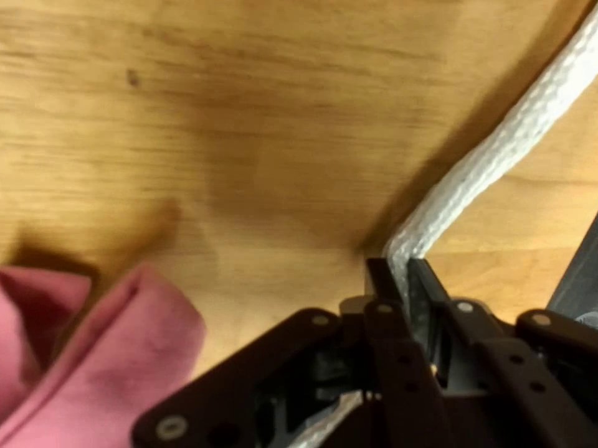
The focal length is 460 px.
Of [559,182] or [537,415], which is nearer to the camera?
[537,415]

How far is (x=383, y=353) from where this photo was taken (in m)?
0.098

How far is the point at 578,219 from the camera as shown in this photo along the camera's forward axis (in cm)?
19.7

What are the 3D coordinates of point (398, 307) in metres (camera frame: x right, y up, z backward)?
(0.028, -0.024, -0.128)

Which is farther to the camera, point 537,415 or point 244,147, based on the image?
point 244,147

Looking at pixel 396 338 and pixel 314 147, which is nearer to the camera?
pixel 396 338

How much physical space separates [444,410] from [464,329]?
0.040m

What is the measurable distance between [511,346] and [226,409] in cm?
6.3

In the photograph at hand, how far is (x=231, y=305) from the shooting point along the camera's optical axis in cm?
17.2

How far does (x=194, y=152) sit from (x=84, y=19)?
0.139 ft

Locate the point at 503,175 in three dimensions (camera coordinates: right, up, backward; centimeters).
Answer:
(7.8, 1.9, -17.3)

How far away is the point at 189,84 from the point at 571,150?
145mm

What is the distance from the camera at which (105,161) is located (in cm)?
13.2

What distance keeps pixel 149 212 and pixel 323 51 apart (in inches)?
2.80

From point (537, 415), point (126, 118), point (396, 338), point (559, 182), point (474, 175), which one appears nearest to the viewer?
point (537, 415)

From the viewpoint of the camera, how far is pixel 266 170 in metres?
0.146

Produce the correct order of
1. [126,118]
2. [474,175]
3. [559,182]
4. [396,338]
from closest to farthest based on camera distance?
[396,338] < [126,118] < [474,175] < [559,182]

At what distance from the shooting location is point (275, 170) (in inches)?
5.78

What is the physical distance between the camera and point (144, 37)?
0.386ft

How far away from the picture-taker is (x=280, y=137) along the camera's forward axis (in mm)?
141

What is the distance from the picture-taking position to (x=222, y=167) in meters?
0.142

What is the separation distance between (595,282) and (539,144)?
1934 millimetres

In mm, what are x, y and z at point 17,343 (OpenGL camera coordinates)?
(-81, -35, -134)
